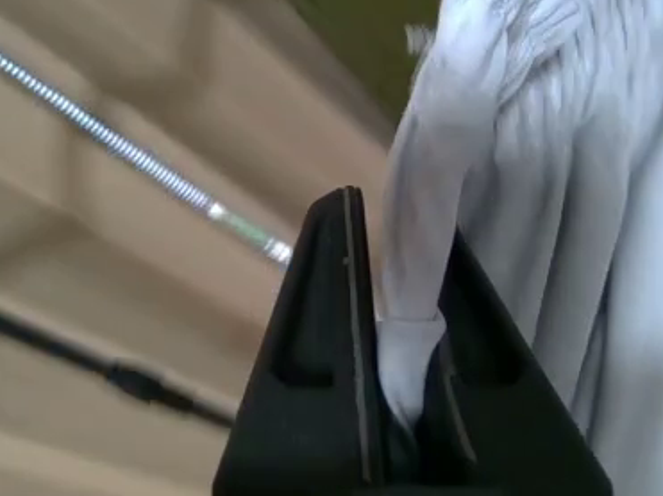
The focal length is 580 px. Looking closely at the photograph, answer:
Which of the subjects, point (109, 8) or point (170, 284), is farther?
point (170, 284)

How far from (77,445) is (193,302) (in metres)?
0.278

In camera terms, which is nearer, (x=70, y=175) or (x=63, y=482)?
(x=70, y=175)

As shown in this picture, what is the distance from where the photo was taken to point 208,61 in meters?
0.716

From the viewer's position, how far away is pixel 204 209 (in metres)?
0.789

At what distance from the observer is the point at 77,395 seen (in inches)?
32.84

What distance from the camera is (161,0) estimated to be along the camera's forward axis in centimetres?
65.5

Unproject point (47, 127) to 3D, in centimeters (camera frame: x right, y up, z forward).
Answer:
(-32.0, 13.6, 64.9)

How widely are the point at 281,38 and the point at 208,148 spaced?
172 mm

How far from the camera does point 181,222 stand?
783 mm

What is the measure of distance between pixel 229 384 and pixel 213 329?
0.339 ft

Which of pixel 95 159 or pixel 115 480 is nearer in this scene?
pixel 95 159

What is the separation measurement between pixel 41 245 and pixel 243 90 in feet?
1.034

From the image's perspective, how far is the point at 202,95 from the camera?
72.8 centimetres

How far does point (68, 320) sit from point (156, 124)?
27.9cm

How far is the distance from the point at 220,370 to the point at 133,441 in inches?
6.96

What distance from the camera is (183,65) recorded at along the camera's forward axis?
2.300 feet

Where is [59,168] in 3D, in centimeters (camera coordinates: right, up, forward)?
(-32.0, 9.3, 68.0)

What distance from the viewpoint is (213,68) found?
0.722 metres

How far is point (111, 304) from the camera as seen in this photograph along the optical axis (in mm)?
776

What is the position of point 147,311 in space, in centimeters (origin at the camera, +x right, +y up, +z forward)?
(-25.6, -8.8, 80.9)
